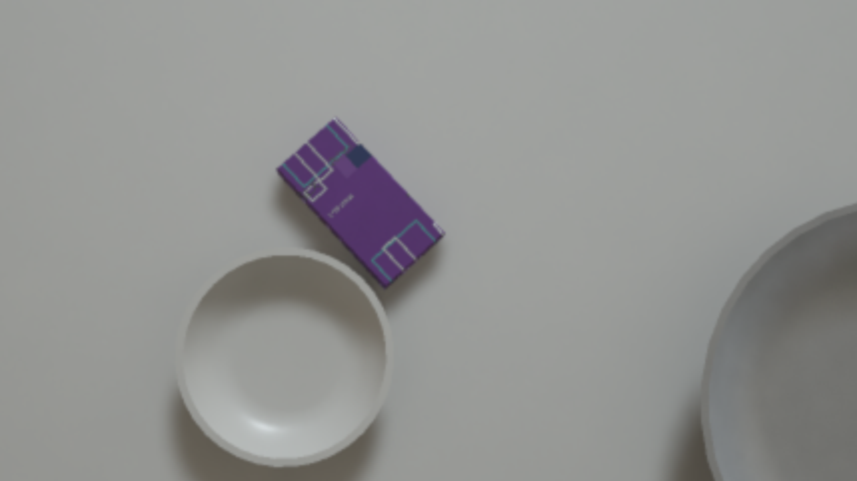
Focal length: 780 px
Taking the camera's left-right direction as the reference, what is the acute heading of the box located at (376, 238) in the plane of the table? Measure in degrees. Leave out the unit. 47
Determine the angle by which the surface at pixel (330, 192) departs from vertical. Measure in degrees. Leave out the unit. 90
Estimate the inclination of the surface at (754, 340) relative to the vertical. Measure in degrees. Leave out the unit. 59
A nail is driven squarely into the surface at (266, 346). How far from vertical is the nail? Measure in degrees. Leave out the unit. 0
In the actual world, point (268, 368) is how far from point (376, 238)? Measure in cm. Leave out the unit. 7
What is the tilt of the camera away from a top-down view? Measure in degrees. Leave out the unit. 11
